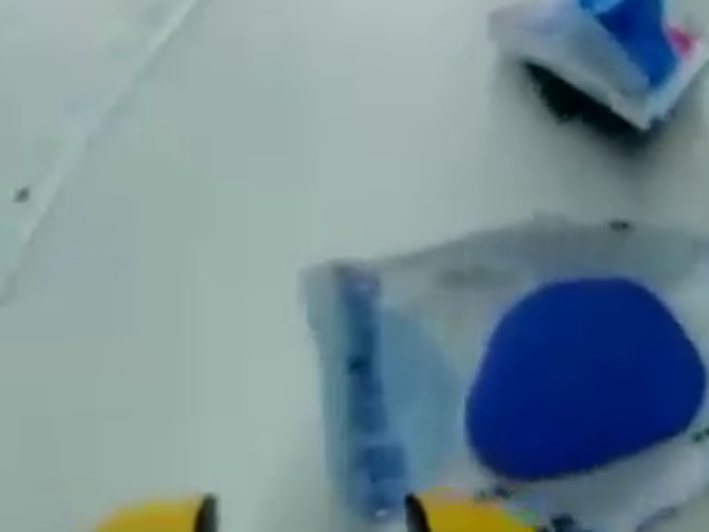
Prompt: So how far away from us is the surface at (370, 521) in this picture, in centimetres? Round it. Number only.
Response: 14

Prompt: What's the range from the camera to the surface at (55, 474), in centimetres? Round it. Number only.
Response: 15

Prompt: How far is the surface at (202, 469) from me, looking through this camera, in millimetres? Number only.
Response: 159

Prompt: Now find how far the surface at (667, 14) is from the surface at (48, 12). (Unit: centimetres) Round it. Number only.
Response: 51

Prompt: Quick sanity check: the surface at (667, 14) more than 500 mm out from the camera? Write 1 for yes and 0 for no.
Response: 0

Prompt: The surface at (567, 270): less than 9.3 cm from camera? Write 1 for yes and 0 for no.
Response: 0

